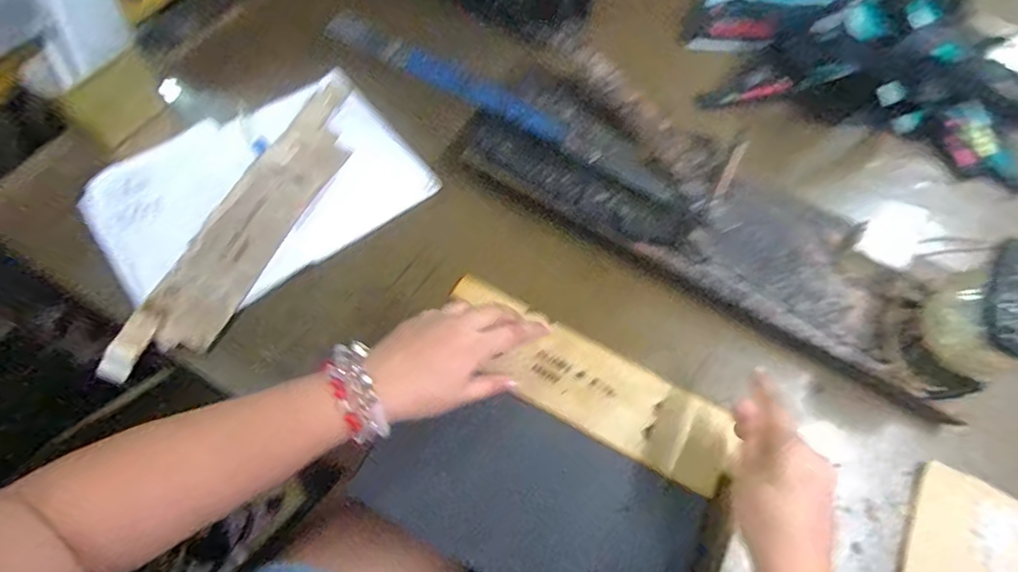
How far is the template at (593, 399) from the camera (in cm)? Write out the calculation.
Endpoints: (451, 297), (736, 449)
Physical size: about 28.5 cm
Apparent size = sqrt((736 - 451)^2 + (449 - 297)^2) = 323 px
Focal length: about 550 px
Distance = focal length * physical size / apparent size = 550 * 28.5 / 323 = 48.5 cm
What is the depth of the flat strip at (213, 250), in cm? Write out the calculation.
Endpoints: (349, 83), (113, 384)
Physical size: about 37.7 cm
Apparent size = sqrt((349 - 113)^2 + (384 - 83)^2) = 382 px
Distance = focal length * physical size / apparent size = 550 * 37.7 / 382 = 54.3 cm
